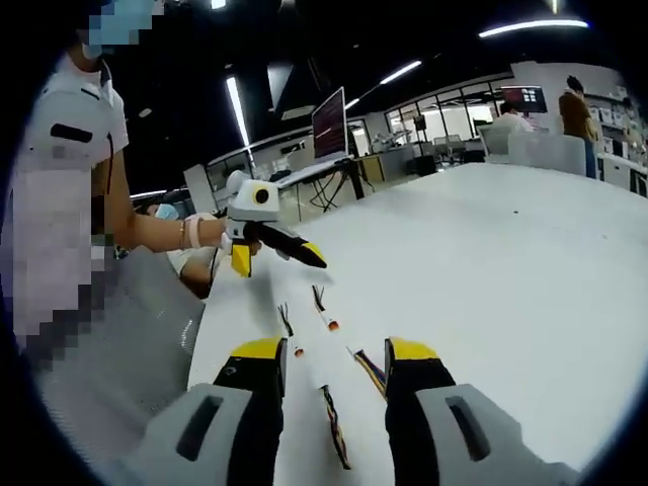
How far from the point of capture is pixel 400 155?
475.5 centimetres

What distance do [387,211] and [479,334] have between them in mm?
419

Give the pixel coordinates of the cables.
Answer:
(321, 304)

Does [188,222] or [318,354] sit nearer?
[318,354]

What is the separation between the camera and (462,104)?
12.318 ft

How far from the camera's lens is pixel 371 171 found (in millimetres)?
4893

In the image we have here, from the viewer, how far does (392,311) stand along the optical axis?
0.214 m

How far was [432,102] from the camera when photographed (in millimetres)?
4466

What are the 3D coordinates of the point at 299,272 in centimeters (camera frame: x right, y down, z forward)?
(-5.3, 4.3, 36.3)

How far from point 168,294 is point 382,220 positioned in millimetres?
461

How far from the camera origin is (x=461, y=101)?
373.6 cm

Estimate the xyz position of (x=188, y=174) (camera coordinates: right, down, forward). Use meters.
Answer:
(-3.812, -1.974, 4.610)

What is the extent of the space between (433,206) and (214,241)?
0.475 m

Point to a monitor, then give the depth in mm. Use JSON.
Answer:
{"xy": [329, 122], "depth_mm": 693}

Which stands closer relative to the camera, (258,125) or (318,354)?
(318,354)

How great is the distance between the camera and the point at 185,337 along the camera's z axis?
0.247 meters

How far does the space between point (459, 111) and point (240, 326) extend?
20.237ft

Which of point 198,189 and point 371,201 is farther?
point 198,189

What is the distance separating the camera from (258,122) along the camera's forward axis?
174.82 inches
